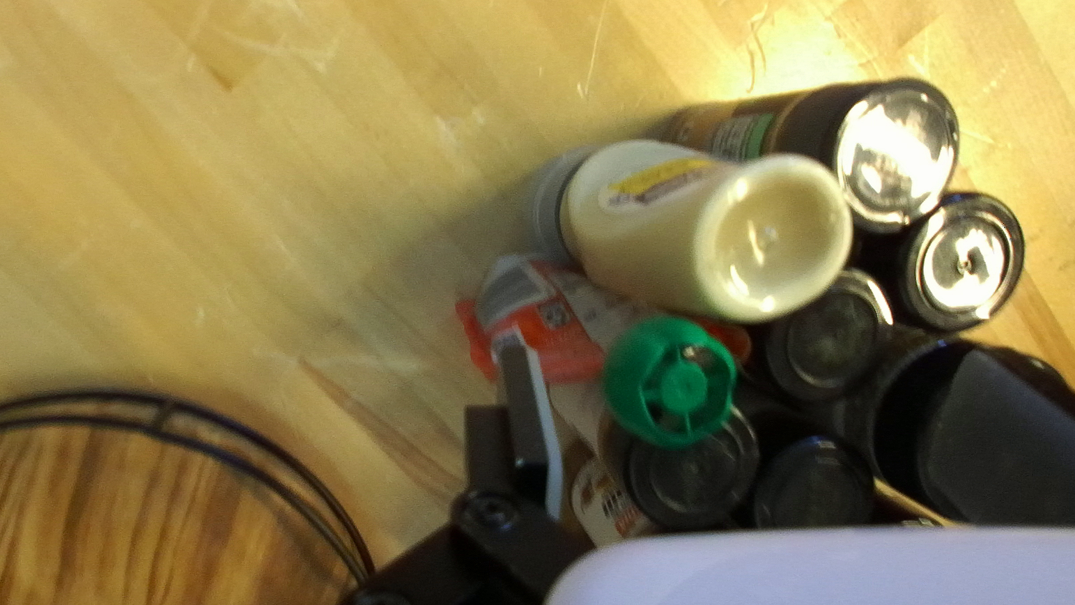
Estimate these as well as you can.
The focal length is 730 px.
To grasp the green-capped bottle at 669,380, what opening width is needed? Answer in metres. Leave out the unit.
Answer:
0.033
Camera-to-green-capped bottle at 669,380 range? Answer in metres. Leave out the unit.
Answer:
0.176
